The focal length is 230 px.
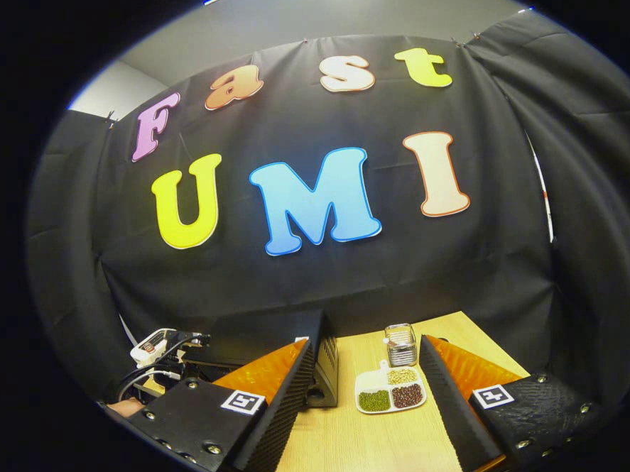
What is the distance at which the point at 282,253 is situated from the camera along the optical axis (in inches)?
26.03

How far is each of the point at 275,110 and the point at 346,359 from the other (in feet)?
2.91

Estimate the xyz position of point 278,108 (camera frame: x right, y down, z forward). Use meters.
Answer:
(-0.142, -0.471, 0.639)

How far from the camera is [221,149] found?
2.176ft

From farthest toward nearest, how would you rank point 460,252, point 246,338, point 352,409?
point 460,252 → point 246,338 → point 352,409

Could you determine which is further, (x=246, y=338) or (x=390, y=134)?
(x=390, y=134)

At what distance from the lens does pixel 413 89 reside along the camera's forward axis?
22.87 inches

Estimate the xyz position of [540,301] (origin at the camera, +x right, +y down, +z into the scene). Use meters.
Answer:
(0.793, 0.264, 0.481)

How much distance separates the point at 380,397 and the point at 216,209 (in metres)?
0.72

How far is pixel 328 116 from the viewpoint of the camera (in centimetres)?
62.1

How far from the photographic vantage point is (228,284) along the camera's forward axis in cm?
69.3

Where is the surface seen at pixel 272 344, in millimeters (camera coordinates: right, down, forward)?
(-100, 252, 423)

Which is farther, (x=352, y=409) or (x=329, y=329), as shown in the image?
(x=329, y=329)

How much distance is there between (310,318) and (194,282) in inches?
17.91

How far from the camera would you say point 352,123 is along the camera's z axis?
0.61m

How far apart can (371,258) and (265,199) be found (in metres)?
0.36

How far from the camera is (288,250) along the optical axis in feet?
2.15

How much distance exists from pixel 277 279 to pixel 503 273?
2.431 feet

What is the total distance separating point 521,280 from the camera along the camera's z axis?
0.52 metres

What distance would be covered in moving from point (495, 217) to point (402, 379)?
61.7 centimetres

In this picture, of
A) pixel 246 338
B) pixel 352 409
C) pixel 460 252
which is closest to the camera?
pixel 352 409

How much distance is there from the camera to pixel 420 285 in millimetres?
620

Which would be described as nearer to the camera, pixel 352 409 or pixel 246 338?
pixel 352 409
